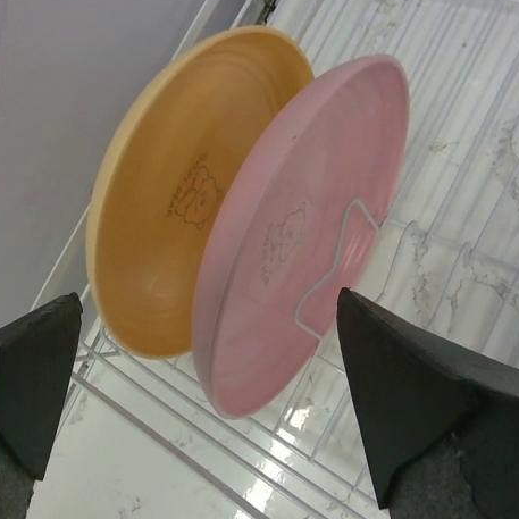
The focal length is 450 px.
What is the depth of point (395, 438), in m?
0.101
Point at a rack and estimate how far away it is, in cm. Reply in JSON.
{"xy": [469, 264], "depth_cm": 31.0}
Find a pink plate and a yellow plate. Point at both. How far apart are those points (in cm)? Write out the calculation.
Pink plate: pixel (331, 150), depth: about 23.5 cm
Yellow plate: pixel (178, 149), depth: about 24.0 cm
Gap across the image: about 8.1 cm
Depth gap = 24.0 - 23.5 = 0.5 cm
Distance = sqrt(gap across the image^2 + depth gap^2) = sqrt(8.1^2 + 0.5^2) = 8.1 cm
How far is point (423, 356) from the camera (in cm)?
8.9
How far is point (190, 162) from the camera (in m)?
0.251
